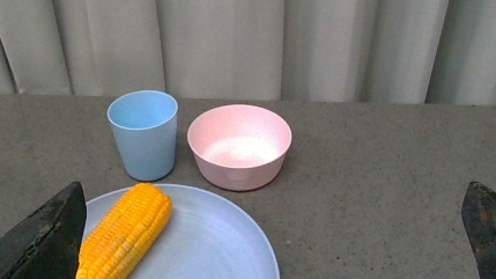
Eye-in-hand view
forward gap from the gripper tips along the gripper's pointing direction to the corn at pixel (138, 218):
22.5 cm
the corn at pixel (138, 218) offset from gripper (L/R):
left: 8.9 cm
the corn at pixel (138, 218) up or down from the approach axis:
down
